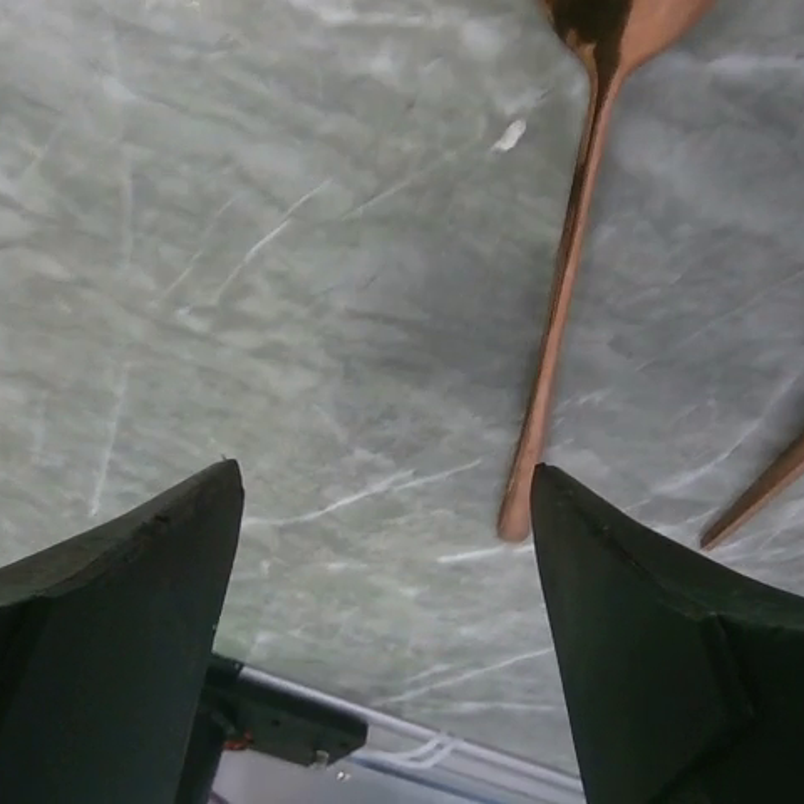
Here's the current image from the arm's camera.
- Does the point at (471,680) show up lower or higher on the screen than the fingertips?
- Lower.
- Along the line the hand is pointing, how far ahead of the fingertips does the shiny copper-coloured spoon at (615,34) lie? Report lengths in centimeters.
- Roughly 3.5 cm.
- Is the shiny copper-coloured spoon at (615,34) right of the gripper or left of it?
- Right.
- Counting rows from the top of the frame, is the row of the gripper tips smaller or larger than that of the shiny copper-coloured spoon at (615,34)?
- Larger.
